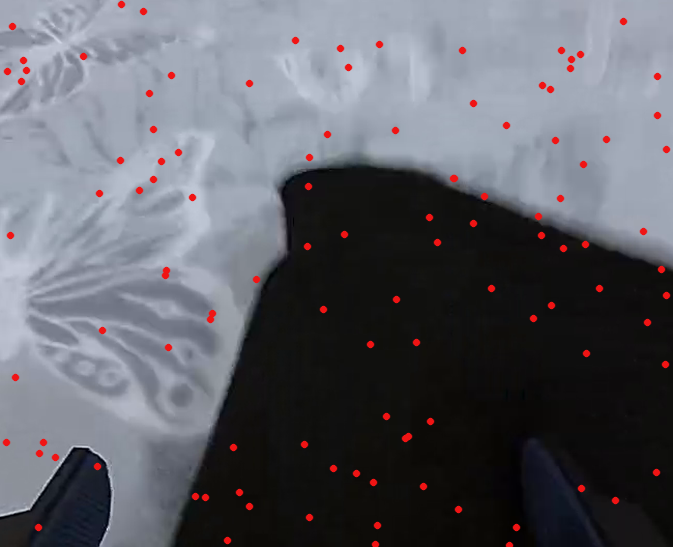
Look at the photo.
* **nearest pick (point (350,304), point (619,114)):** point (350,304)
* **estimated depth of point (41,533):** 8.3 centimetres
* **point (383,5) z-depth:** 32.8 centimetres
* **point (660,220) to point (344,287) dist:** 12.3 centimetres
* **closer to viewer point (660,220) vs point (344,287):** point (344,287)
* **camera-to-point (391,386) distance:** 14.0 centimetres
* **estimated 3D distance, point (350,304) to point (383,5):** 23.1 centimetres
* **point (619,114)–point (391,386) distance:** 18.6 centimetres
